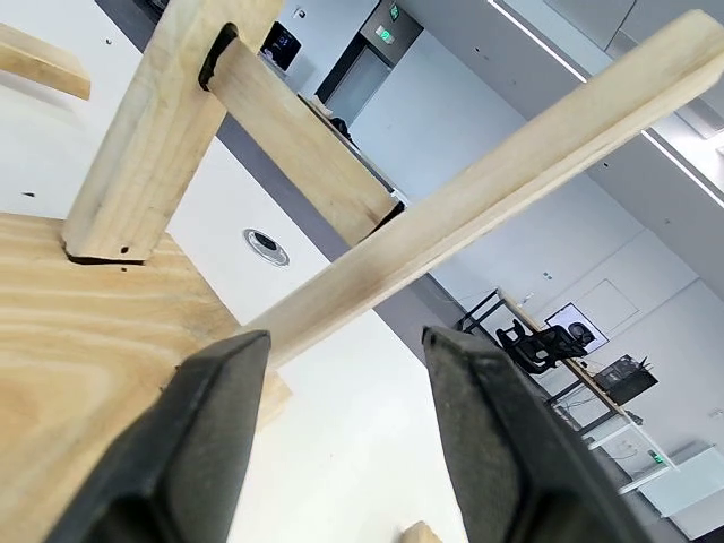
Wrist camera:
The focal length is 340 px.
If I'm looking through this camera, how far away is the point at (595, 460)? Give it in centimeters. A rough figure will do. 6
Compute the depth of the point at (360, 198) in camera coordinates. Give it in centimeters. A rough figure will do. 14
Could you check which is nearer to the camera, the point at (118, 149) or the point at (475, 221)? point at (475, 221)
